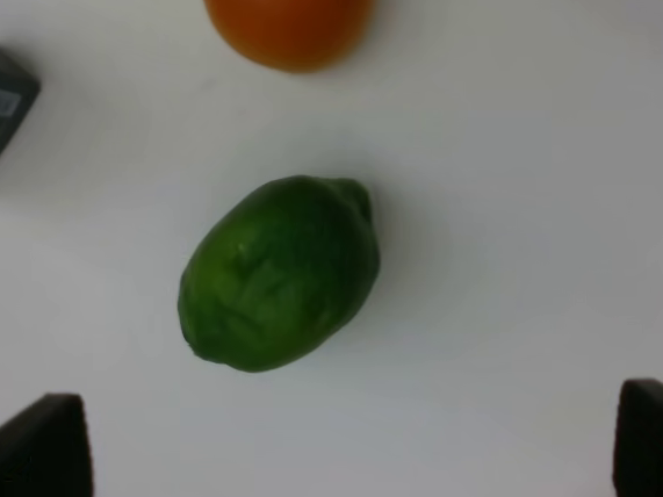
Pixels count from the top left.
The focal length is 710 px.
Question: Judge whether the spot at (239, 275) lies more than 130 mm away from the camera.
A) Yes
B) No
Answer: A) Yes

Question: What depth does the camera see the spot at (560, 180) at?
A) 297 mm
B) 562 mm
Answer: A) 297 mm

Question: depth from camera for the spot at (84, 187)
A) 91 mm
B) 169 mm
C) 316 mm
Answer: C) 316 mm

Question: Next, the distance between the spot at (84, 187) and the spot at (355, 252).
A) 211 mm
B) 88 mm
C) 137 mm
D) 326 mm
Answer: C) 137 mm

